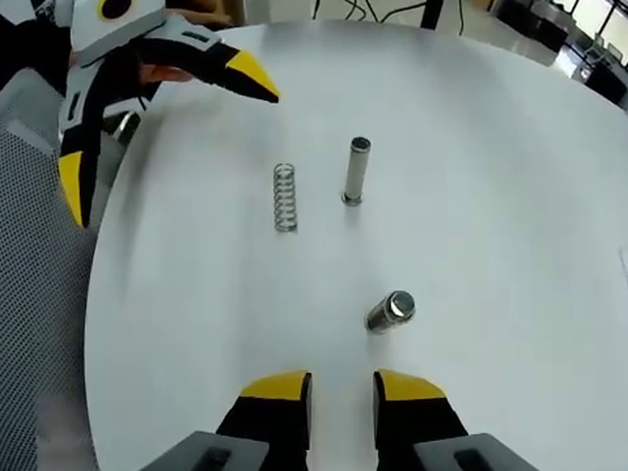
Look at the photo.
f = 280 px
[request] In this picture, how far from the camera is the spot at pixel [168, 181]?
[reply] 22.0 centimetres.
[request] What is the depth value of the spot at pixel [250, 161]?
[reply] 22.5 centimetres.
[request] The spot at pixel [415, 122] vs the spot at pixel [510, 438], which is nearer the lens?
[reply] The spot at pixel [510, 438].
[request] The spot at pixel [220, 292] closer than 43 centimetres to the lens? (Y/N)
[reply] Y.
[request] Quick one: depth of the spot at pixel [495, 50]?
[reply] 37.3 centimetres.
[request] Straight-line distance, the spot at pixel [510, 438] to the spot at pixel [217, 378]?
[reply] 21.0 centimetres.
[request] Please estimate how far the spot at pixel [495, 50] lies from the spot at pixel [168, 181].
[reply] 60.3 centimetres.
